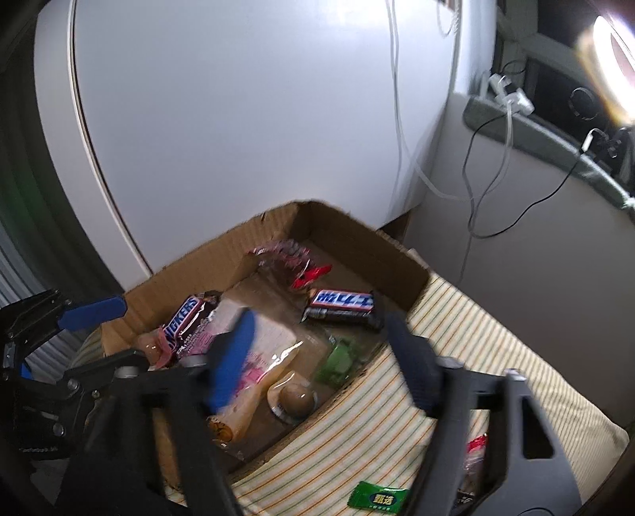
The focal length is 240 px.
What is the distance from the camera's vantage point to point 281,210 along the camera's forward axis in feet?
0.869

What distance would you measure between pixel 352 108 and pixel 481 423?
40.3cm

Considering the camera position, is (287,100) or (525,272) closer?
(287,100)

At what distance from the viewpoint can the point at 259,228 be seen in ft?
0.832

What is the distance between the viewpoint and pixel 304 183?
0.332 meters

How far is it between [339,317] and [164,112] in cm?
24.8

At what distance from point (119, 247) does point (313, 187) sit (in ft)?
0.879

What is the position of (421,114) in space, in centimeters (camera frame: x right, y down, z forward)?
(20.3, -26.9, 40.0)

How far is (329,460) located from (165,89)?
0.338 metres

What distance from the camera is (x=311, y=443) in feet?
0.488

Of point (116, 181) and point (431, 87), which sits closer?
point (116, 181)

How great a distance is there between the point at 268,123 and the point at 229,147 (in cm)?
5.1

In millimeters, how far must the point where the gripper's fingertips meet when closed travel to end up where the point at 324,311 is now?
82

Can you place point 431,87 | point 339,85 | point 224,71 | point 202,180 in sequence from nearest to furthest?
point 224,71 < point 202,180 < point 339,85 < point 431,87

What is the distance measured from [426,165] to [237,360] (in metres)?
0.576

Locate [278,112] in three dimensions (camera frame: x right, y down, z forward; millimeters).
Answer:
(-46, -155, 240)

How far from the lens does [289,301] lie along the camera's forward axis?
0.794 ft

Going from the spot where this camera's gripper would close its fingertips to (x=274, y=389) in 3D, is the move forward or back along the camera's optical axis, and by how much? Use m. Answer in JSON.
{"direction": "forward", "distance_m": 0.029}

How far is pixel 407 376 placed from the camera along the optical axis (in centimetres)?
8.1

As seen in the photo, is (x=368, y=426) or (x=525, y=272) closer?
(x=368, y=426)

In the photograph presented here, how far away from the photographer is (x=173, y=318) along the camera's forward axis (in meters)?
0.174

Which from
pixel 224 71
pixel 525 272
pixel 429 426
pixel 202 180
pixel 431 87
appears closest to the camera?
pixel 429 426

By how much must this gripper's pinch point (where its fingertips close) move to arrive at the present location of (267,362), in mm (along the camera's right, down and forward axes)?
(-39, 45, 34)

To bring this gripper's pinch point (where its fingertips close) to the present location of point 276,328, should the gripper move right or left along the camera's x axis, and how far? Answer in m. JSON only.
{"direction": "left", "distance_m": 0.035}

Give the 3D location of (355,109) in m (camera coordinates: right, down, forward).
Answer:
(0.053, -0.201, 0.303)

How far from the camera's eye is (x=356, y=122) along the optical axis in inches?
12.61

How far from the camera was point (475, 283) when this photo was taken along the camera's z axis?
1.846ft
